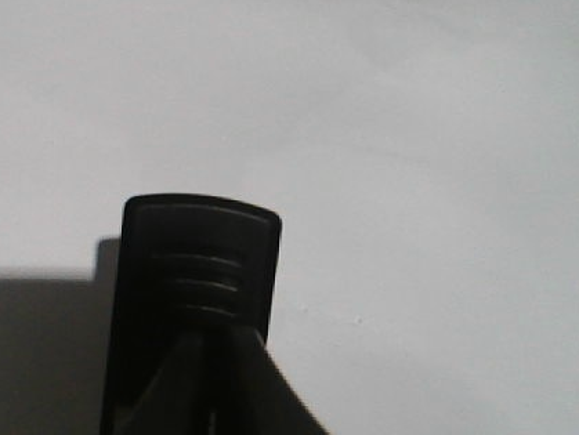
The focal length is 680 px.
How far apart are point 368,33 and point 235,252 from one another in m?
0.13

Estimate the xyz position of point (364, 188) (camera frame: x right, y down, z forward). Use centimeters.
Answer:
(2.5, -1.0, 23.5)

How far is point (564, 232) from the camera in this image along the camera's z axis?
24.2cm

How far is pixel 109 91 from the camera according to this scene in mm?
231

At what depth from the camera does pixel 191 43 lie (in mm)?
239

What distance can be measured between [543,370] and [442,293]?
0.04 metres

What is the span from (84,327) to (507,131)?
15.8 cm

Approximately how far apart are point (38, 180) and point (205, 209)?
102 millimetres

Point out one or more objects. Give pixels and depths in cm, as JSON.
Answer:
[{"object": "stapler nose", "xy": [199, 267], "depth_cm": 14.3}]

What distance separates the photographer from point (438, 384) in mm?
224

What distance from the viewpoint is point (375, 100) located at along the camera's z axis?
24.3 centimetres

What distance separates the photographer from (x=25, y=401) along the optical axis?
0.20 metres

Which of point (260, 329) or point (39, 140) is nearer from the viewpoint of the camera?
point (260, 329)

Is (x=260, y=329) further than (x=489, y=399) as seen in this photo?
No

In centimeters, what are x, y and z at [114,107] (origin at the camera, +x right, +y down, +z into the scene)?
(-6.1, -3.8, 23.0)

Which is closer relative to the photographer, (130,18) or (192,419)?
(192,419)

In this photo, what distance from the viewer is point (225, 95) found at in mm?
236

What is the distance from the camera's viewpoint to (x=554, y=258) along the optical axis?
0.784 feet
